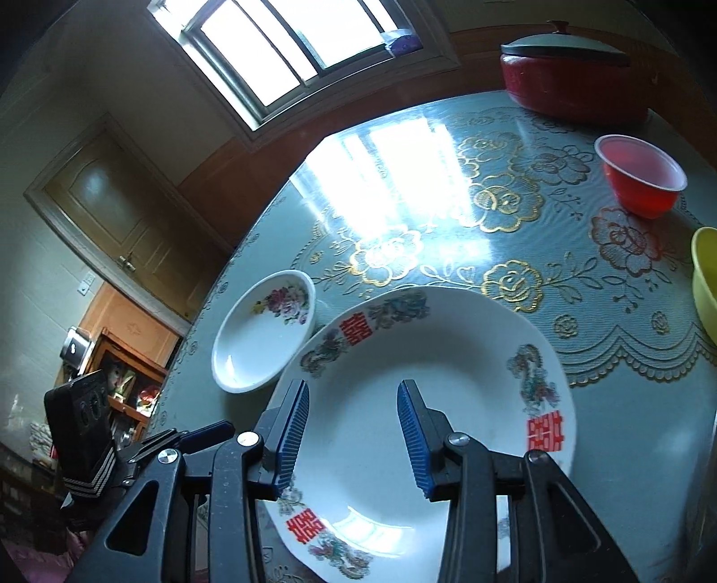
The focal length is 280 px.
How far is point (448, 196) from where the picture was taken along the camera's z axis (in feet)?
1.00

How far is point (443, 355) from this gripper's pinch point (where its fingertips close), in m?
0.08

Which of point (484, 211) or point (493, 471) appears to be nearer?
point (493, 471)

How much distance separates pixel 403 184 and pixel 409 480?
0.37 m

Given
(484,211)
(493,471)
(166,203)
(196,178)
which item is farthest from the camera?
(166,203)

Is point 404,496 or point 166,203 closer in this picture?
point 404,496

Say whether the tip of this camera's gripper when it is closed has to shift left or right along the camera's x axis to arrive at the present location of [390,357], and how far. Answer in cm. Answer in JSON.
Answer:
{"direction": "right", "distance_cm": 2.6}

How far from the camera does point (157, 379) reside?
5.249ft

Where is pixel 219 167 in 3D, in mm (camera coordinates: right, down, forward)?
(-1021, -1113, 1715)

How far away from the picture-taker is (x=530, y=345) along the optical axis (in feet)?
0.42

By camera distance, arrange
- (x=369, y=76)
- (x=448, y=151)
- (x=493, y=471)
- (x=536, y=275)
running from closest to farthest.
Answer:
(x=493, y=471)
(x=536, y=275)
(x=448, y=151)
(x=369, y=76)

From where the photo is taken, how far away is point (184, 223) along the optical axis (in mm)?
2236

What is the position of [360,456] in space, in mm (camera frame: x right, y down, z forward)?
(5, 102, 178)

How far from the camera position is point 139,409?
4.967 feet

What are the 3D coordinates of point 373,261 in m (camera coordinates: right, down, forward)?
(0.023, -0.057, 0.302)

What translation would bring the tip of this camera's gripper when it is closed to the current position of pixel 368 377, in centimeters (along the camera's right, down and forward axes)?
(1.0, 1.1, 7.2)

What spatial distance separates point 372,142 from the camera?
1.772ft

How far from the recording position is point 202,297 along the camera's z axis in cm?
241.2

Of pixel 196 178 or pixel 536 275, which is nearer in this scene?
pixel 536 275

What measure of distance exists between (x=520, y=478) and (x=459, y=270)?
20.5cm

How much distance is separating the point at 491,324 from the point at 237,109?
6.250ft

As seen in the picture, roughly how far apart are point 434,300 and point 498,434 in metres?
0.10

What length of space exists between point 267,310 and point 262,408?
12.5 centimetres

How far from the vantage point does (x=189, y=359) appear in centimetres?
39.2

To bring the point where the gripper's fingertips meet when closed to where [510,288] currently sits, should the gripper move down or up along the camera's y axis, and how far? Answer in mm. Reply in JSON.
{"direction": "up", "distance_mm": 57}

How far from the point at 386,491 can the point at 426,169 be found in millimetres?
403

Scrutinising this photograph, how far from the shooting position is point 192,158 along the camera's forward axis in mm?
1676
